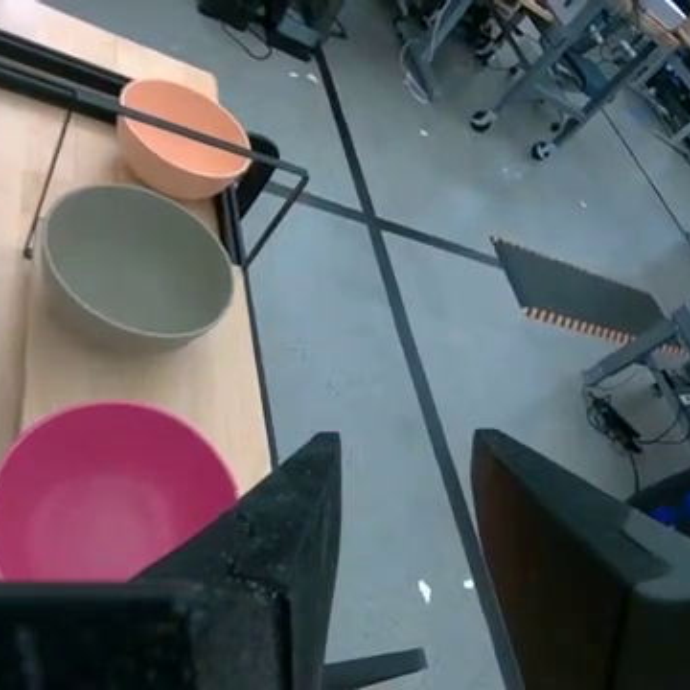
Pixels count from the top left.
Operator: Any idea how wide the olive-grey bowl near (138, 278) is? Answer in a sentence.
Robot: To fit around the olive-grey bowl near (138, 278), the fingers should spread 0.150 m.
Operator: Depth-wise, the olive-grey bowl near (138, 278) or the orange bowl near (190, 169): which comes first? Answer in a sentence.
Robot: Comparing the olive-grey bowl near (138, 278) and the orange bowl near (190, 169), the smaller distance from the camera belongs to the olive-grey bowl.
